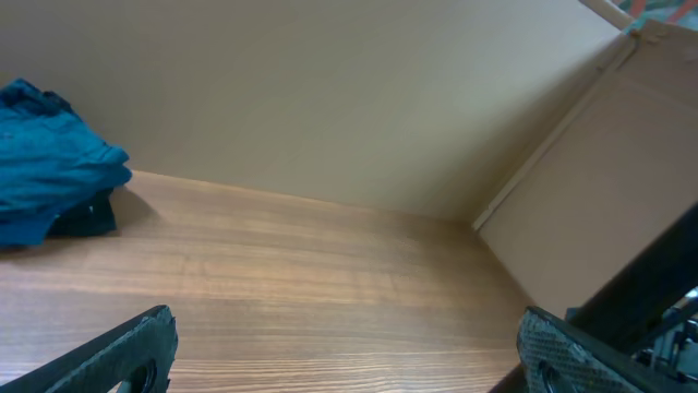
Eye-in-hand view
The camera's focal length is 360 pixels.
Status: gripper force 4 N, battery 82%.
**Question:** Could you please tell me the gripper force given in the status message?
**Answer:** 4 N

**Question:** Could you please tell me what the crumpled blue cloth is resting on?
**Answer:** The wooden surface

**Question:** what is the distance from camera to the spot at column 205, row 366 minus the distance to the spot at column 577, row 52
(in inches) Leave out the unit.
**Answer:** -16.0

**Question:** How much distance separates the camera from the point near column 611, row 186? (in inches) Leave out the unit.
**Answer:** 36.0

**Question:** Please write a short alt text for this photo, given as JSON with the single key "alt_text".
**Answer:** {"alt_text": "A crumpled blue cloth on a wooden surface in front of a plain beige wall, with dark gripper fingers at the bottom edge."}

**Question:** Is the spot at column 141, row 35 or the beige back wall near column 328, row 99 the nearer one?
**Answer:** spot at column 141, row 35

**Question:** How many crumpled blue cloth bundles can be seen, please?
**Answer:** One

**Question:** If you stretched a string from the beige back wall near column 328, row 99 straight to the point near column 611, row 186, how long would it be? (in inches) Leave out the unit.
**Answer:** 30.1

